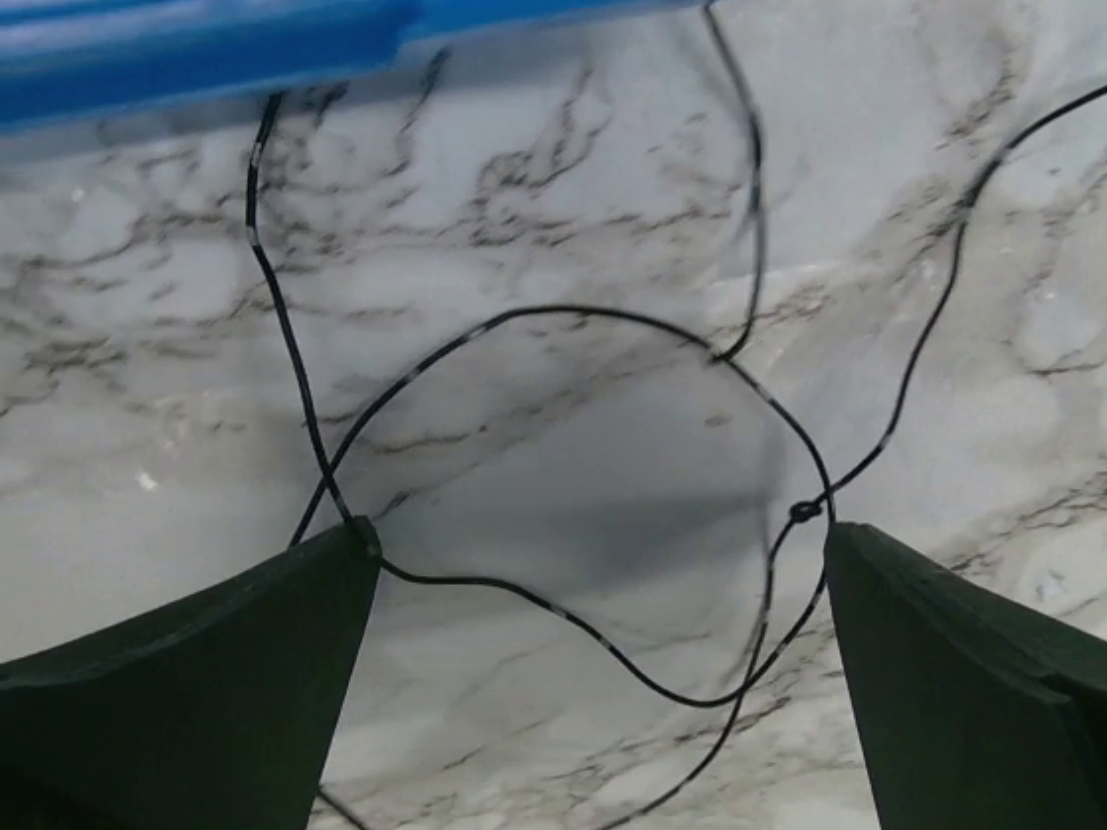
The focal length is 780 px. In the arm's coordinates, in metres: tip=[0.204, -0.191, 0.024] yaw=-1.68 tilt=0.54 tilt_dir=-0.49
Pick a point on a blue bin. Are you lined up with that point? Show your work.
Blue bin: at (100, 34)
Spot straight below the gripper: (594, 512)
Error right in the picture ≈ -0.053 m
Error up in the picture ≈ 0.082 m
Picture right, in the arm's axes = (cos(yaw), sin(yaw)) = (cos(-1.68), sin(-1.68)) = (-0.109, -0.994)
Picture up, in the arm's axes = (-sin(yaw), cos(yaw)) = (0.994, -0.109)
Move = error right · picture right + error up · picture up = -0.053 · (-0.109, -0.994) + 0.082 · (0.994, -0.109) = (0.087, 0.044) m
New position = tip + move = (0.204, -0.191) + (0.087, 0.044) = (0.291, -0.147) m
Length of the move = √(0.087² + 0.044²) = 0.097 m
Lined up (within 0.02 m)? 0.097 ≥ 0.02, so no
